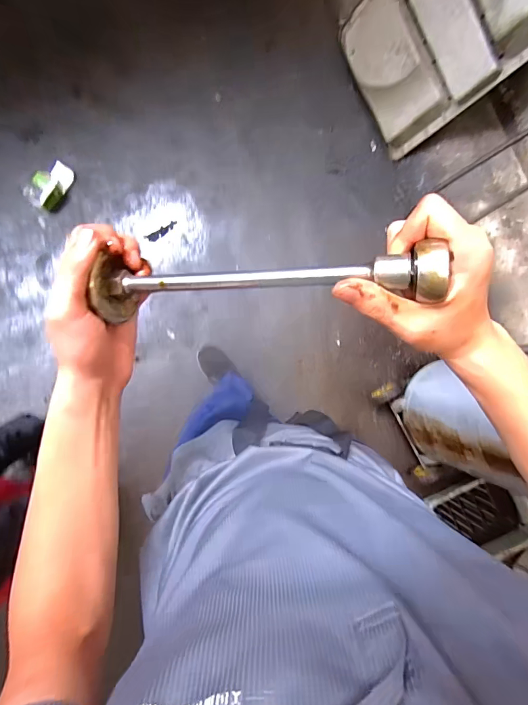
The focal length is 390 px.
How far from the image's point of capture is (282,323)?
4.522 feet

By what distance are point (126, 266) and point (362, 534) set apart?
292 mm

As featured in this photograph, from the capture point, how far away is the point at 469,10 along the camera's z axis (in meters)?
1.166

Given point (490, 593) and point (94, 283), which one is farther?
point (94, 283)

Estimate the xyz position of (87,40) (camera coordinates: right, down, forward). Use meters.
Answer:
(-0.645, -1.140, 1.443)

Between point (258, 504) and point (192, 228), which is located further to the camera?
point (192, 228)

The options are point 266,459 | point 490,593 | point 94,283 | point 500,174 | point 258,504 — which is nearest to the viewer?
point 490,593

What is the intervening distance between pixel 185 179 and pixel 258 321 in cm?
59.1

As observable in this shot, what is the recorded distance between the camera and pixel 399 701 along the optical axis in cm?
18.2

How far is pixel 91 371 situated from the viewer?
0.321m

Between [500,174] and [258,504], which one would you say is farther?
[500,174]

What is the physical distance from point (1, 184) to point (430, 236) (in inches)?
64.45

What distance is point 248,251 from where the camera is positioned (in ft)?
4.835

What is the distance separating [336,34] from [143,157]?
34.35 inches

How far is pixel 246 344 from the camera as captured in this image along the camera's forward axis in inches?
54.81

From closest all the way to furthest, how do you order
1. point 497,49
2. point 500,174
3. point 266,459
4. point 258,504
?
1. point 258,504
2. point 266,459
3. point 497,49
4. point 500,174

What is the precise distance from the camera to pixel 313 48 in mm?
1506

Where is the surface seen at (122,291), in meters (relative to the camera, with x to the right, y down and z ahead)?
(-0.119, -0.051, 0.332)

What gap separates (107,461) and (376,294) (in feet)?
0.883

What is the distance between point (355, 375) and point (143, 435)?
0.798 metres

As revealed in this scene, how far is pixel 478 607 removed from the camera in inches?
9.34

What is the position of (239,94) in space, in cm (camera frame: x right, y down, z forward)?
(-9.3, -96.5, 147.8)

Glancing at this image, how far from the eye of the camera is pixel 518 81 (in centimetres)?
129.9
